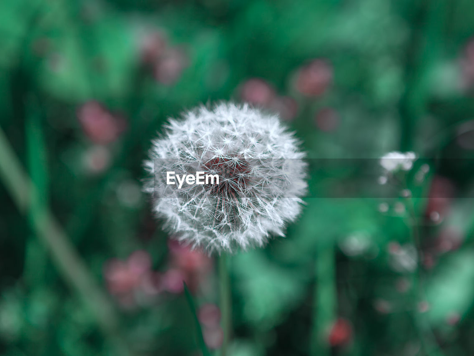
**Measure the width of the dandelion seed at [239, 172] from the image.**
0.045 m

**I'd like the distance from the camera to the dandelion seed at [239, 172].**
0.101 m

